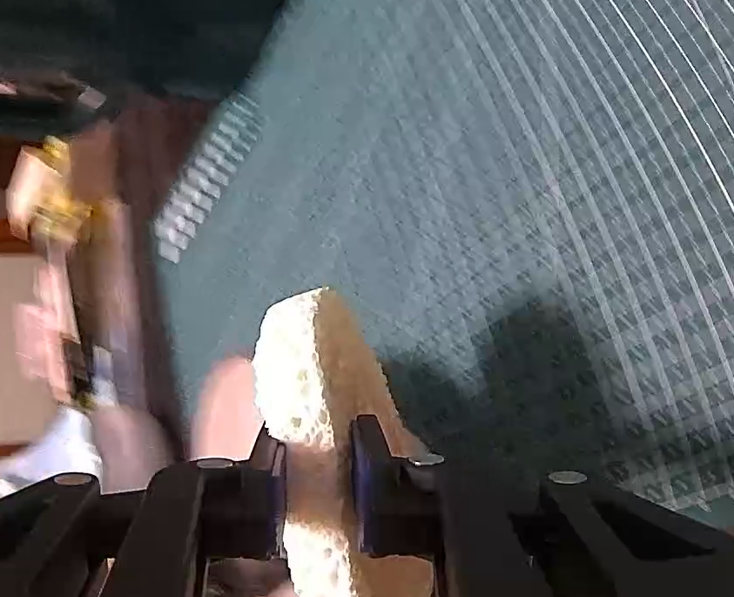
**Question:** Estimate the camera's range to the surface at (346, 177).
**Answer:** 28.9 cm

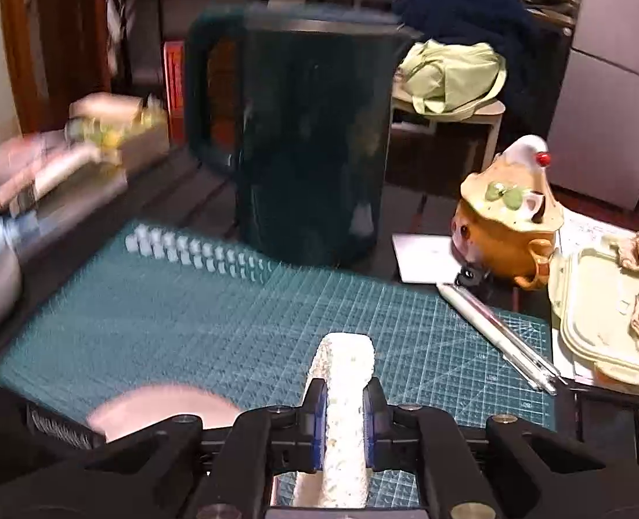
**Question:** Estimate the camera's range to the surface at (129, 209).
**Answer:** 48.3 cm

